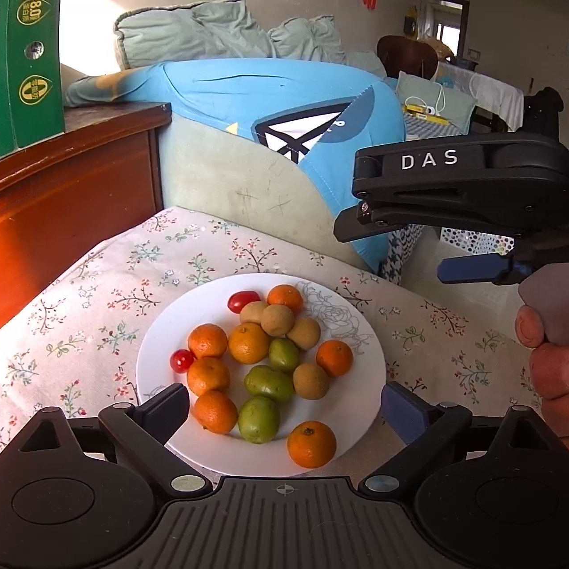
Q: Could you tell me whether the orange at x=311, y=443 would fit into a gap 2 centimetres wide? (yes/no)
A: No
Q: Please identify which of the white plate at x=348, y=407 and the orange at x=311, y=443 is nearest the camera.
A: The orange
